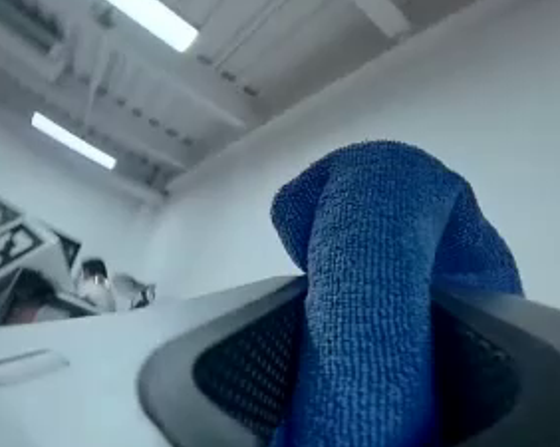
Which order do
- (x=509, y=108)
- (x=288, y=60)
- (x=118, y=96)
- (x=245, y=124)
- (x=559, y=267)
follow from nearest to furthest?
1. (x=559, y=267)
2. (x=509, y=108)
3. (x=288, y=60)
4. (x=245, y=124)
5. (x=118, y=96)

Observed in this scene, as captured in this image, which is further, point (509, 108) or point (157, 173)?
point (157, 173)

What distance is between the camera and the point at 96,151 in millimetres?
3986

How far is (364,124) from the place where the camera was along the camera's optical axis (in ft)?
4.814

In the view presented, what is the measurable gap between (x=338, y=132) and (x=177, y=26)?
1.022 meters

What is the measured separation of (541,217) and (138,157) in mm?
4719

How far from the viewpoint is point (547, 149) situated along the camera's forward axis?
67.0 centimetres

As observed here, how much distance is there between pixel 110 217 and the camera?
4.414 meters

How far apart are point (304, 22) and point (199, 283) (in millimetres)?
2053

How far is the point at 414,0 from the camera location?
1.247 m

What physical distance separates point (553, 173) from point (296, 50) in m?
1.856

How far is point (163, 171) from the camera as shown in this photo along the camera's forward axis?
4564 mm

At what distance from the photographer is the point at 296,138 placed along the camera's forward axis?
6.587ft

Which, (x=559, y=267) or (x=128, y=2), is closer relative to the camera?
(x=559, y=267)

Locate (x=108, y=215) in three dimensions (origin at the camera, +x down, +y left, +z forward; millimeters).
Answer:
(-15, 2494, 4406)

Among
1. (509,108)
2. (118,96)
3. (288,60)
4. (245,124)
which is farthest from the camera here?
(118,96)

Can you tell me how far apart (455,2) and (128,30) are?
2.237 meters

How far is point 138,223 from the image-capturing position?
464.9cm

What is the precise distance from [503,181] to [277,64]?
1900 mm

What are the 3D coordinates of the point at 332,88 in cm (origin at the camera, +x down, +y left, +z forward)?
(-83.4, -30.3, 172.3)

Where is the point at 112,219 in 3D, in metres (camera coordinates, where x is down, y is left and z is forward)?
(0.036, 2.439, 4.432)

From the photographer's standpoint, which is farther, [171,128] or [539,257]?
[171,128]

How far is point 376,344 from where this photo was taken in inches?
3.10
